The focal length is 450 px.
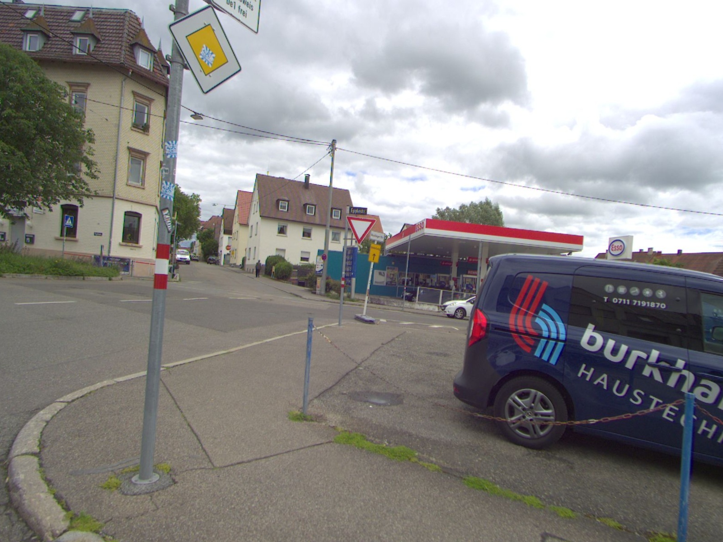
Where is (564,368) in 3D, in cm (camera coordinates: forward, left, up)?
(394, -182, -85)

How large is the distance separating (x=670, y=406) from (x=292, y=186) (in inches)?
2233

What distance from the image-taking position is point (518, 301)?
4.22 m

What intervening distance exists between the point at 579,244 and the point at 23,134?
99.1 ft

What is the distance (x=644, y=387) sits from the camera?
369 cm

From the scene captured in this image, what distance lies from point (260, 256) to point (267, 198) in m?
7.10

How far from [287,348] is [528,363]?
4.56 metres

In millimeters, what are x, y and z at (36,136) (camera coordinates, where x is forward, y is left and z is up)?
(18114, 12835, 5103)

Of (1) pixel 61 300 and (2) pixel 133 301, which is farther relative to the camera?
(2) pixel 133 301

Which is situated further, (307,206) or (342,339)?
(307,206)

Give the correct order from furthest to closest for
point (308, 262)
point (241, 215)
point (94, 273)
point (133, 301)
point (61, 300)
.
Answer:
point (241, 215) → point (308, 262) → point (94, 273) → point (133, 301) → point (61, 300)

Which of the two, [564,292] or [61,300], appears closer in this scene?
[564,292]

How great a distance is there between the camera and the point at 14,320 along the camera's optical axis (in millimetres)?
7581

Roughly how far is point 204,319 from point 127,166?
21.1 metres

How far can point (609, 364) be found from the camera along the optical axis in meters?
3.79

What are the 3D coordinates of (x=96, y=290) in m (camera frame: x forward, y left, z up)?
(14.68, 8.60, -0.60)

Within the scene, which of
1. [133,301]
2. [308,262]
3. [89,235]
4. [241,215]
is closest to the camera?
[133,301]

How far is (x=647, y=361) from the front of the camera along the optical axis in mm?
3695

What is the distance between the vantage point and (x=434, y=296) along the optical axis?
2857cm

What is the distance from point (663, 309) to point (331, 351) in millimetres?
4927

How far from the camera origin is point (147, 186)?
93.6 feet

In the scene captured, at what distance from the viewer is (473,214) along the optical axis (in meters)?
52.2

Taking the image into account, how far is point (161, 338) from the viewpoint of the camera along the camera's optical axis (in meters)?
7.61
